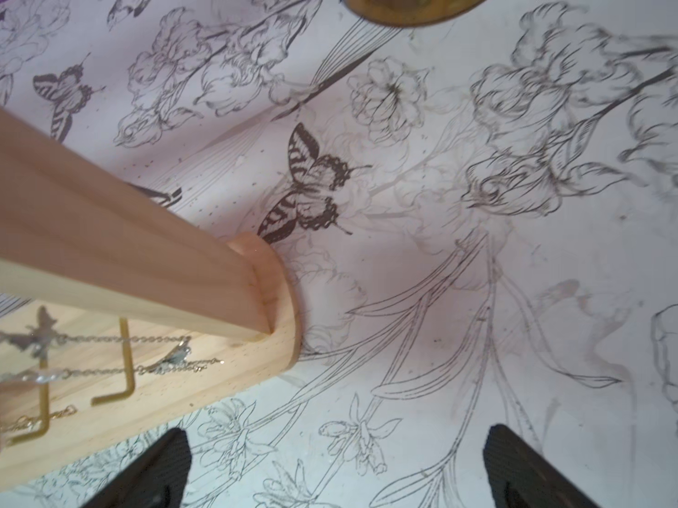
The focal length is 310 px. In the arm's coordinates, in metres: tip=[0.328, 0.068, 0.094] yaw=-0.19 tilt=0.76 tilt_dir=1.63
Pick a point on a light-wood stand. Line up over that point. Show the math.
Light-wood stand: pixel (20, 222)
Spot straight below the gripper: (371, 407)
Gap right in the picture ≈ -0.060 m
Gap up in the picture ≈ 0.051 m
Picture right, in the arm's axes = (cos(yaw), sin(yaw)) = (cos(-0.19), sin(-0.19)) = (0.982, -0.189)
Picture up, in the arm's axes = (-sin(yaw), cos(yaw)) = (0.189, 0.982)
Move = gap right × picture right + gap up × picture up = -0.060 × (0.982, -0.189) + 0.051 × (0.189, 0.982) = (-0.049, 0.061) m
New position = tip + move = (0.328, 0.068) + (-0.049, 0.061) = (0.279, 0.129) m
Distance to move = √((-0.049)² + 0.061²) = 0.078 m
Lined up before the move (within 0.02 m)? 0.078 ≥ 0.02, so no
